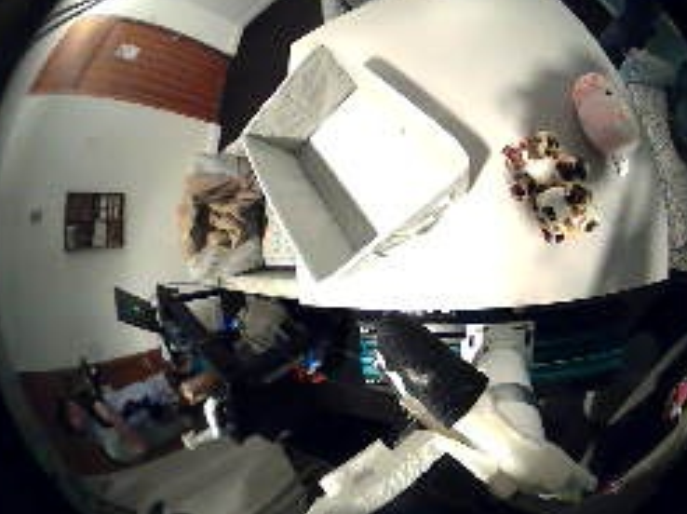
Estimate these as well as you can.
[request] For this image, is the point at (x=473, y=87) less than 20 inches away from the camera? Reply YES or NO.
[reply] YES.
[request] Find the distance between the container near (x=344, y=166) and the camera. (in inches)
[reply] It's 15.8 inches away.
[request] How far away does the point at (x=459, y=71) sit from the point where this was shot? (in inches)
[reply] It's roughly 10.5 inches from the lens.
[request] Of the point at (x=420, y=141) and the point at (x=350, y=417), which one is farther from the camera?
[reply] The point at (x=350, y=417) is further.
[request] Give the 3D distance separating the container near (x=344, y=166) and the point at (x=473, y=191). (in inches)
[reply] approx 9.8 inches
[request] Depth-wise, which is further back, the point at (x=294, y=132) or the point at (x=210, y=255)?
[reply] The farther one is the point at (x=210, y=255).
